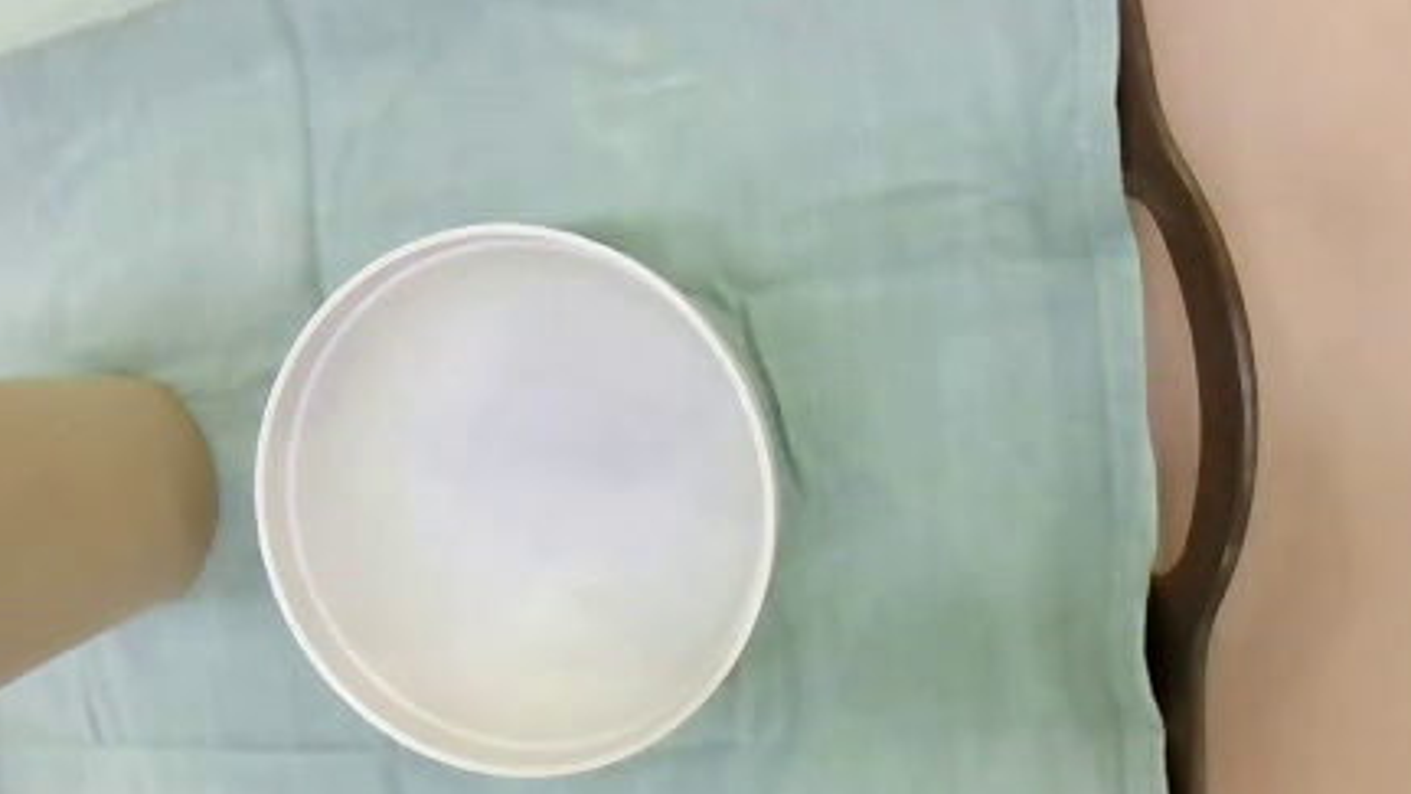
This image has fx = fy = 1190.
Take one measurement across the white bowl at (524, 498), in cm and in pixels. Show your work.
Actual span: about 11.4 cm
Opposite edges: (517, 227), (517, 776)
Span in the image = 776 - 227 = 549 px
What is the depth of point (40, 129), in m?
0.28
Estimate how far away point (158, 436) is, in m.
0.28
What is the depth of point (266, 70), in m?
0.27
